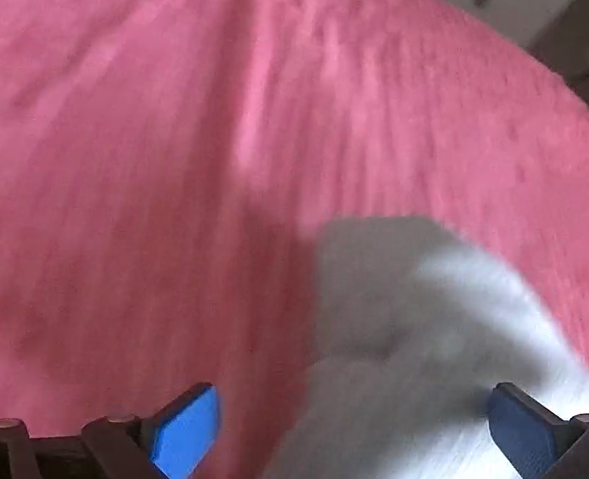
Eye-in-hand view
**Guess how far the point at column 148, row 280 is from the lens.**
0.209 metres

**What distance separates the point at column 106, row 74 from the camera?**
0.257 metres

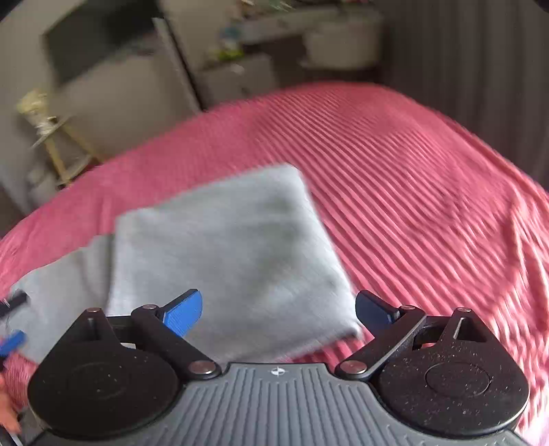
**Guess how far the point at column 140, row 333 is from the lens.**
0.073 metres

**What distance separates the point at column 174, row 188 from the camera?**
0.453 metres

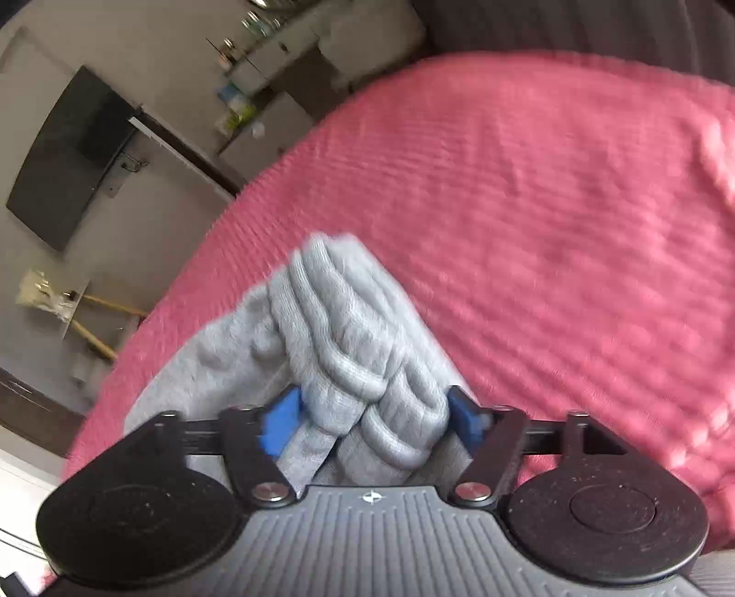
**Guess how far the point at column 425, row 415 is from the lens.**
0.116 metres

**What distance separates the point at column 576, row 370 from the camera?**
0.154 metres

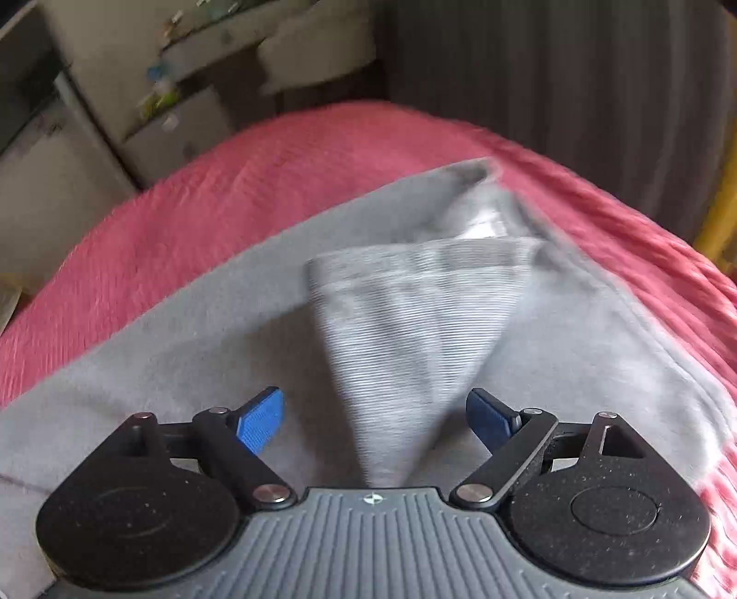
**Guess how far the point at column 212, row 456 is from the lens.**
0.068 metres

**What distance separates the point at column 463, row 449 from the camera?**
0.138 metres

